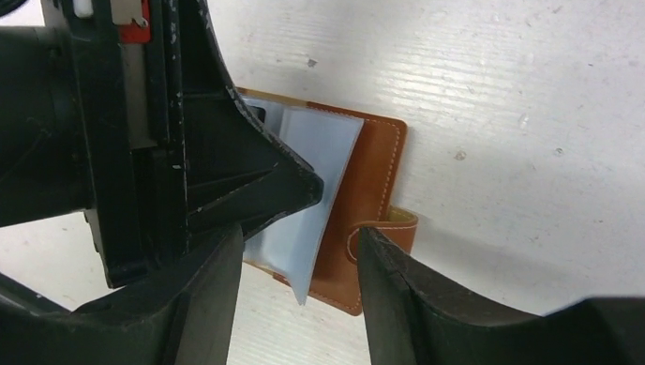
1. Where along the depth axis is the spot at pixel x=58, y=169, counting from the camera?
Approximately 105 millimetres.
2. What's the camera's distance to the spot at pixel x=178, y=158?
119 millimetres.
3. Of the spot at pixel x=487, y=267 and the spot at pixel x=119, y=115, which has the smaller depth?
The spot at pixel x=119, y=115 is nearer.
4. What is the distance between the spot at pixel x=119, y=115 and the spot at pixel x=178, y=158, measured point to point?
Roughly 24 millimetres in a straight line.
